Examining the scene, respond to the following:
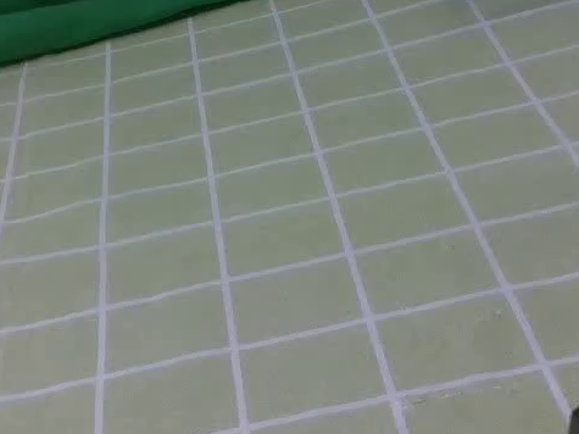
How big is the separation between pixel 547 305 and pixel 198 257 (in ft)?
0.458

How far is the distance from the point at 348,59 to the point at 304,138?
75mm

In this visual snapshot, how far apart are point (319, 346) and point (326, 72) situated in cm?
20.3

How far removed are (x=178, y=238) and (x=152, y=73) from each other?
0.533 feet

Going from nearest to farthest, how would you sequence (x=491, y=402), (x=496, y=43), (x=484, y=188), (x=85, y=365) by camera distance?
(x=491, y=402)
(x=85, y=365)
(x=484, y=188)
(x=496, y=43)

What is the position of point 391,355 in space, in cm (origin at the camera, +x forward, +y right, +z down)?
(36.7, 3.4, 4.6)

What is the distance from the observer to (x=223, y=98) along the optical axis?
54.8 cm

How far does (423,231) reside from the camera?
0.420 m

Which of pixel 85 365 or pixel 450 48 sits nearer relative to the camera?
pixel 85 365

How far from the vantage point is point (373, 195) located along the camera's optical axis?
44.8cm

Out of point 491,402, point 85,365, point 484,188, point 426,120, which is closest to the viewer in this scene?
point 491,402

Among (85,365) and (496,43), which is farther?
(496,43)

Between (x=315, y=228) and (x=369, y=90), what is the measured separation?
4.27 inches

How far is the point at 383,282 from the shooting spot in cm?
40.1

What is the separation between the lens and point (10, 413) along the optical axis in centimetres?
38.3

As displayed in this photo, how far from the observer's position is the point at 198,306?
41.1cm

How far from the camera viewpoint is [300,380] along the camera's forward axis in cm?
36.6

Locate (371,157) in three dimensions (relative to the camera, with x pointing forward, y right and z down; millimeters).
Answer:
(471, 35, -25)

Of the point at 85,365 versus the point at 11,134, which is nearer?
the point at 85,365

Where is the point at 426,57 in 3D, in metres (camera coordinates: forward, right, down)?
(0.535, 0.066, -0.077)

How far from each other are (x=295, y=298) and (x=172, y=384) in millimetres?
57

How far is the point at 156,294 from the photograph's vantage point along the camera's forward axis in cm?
42.3

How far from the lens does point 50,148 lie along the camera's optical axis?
1.783ft
